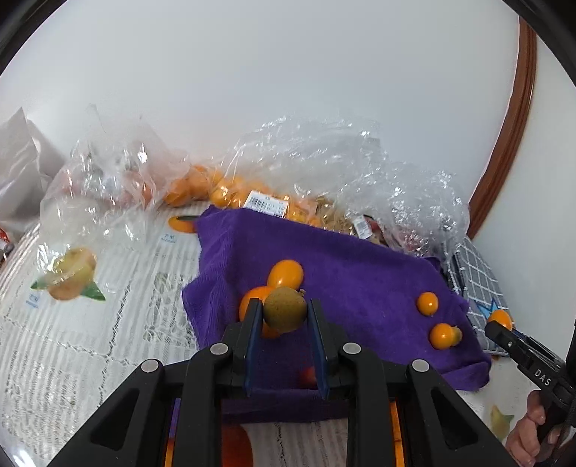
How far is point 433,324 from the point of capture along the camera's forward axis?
25.6 cm

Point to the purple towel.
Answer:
(354, 271)

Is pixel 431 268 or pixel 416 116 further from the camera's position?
pixel 416 116

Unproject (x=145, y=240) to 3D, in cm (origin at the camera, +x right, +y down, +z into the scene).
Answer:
(-15.4, 0.6, 21.6)

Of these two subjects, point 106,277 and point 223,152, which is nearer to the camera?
point 106,277

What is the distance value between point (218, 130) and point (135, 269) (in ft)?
0.871

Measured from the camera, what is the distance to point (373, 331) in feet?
0.718

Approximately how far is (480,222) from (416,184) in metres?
0.439

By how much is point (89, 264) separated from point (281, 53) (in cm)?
40.0

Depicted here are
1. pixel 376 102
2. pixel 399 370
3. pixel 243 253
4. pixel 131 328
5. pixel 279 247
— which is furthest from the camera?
pixel 376 102

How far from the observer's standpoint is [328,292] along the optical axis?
0.249 m

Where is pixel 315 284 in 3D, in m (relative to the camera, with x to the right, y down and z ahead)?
(0.031, 0.057, 0.252)

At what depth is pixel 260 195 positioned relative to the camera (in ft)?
1.064

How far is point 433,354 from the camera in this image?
0.212 meters

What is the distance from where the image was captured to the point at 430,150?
0.448 m

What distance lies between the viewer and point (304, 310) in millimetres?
115

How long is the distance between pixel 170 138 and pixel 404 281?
1.474ft

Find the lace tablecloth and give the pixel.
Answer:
(82, 346)

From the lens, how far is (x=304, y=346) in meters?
0.180

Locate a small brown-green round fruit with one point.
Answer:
(285, 308)
